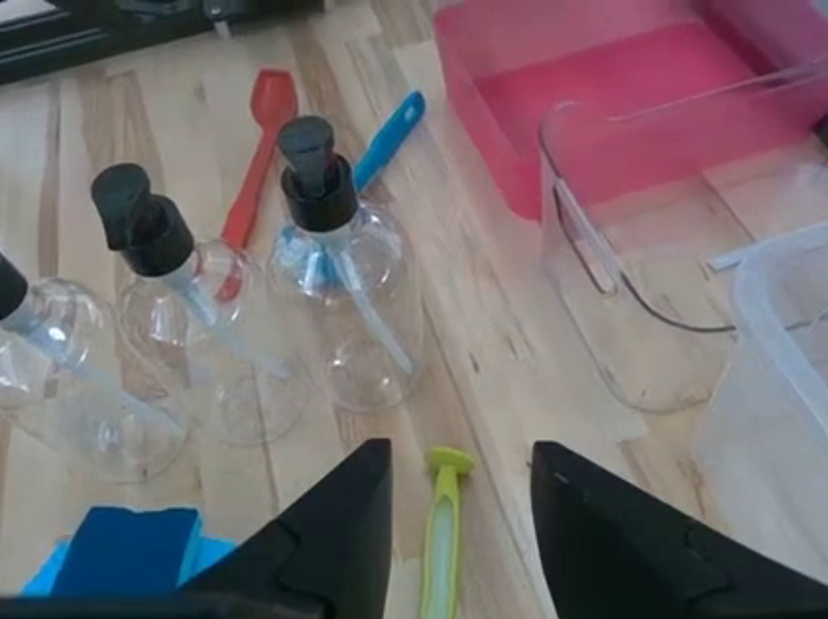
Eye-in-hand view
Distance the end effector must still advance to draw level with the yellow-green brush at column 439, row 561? Something like 194 mm.
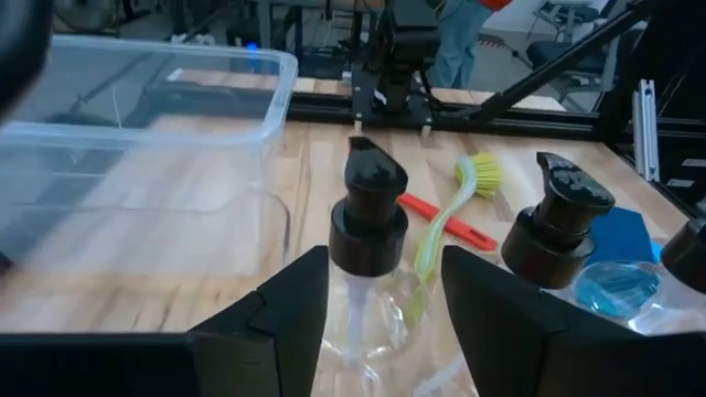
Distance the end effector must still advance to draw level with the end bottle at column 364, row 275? Something like 25 mm.
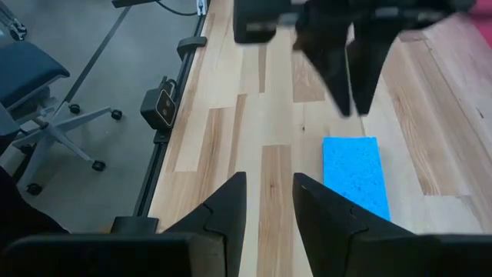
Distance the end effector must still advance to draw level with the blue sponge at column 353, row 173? Something like 141 mm.
